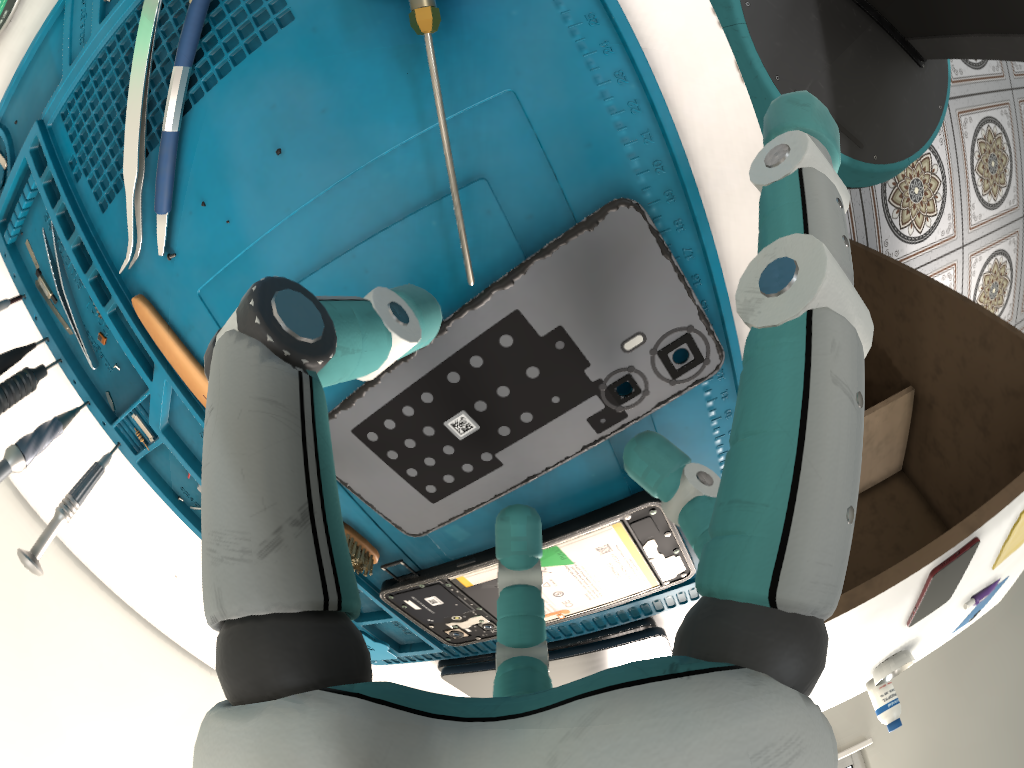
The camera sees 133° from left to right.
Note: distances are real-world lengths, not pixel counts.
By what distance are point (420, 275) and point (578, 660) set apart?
0.833ft

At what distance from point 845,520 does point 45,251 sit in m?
0.292

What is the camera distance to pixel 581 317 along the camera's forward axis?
0.465 feet

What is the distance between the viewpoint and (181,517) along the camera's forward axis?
0.197 meters

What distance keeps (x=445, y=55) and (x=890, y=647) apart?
31.32 inches

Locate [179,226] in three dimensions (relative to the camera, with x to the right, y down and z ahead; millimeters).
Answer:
(-124, -59, 124)

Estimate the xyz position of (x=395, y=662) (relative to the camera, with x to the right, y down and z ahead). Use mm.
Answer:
(-90, 214, 284)

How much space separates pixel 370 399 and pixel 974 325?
3.000ft

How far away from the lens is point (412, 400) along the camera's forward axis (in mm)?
159

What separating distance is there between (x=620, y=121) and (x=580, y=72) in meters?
0.019

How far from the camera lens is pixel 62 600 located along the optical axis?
24.0cm

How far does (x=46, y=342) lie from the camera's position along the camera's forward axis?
13.9 cm

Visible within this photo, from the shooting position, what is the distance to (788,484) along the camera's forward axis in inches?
1.59

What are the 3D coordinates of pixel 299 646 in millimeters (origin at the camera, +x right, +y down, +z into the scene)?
(-21, 26, 35)

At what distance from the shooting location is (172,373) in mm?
151

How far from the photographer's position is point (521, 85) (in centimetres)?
10.6

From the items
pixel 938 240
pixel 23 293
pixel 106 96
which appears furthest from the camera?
pixel 938 240

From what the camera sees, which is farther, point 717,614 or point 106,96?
point 106,96

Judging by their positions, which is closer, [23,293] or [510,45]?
[510,45]

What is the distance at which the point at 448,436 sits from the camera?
0.167m

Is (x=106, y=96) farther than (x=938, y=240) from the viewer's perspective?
No

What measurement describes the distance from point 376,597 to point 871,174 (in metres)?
0.910

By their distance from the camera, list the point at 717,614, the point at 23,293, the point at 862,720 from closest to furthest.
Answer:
the point at 717,614 → the point at 23,293 → the point at 862,720
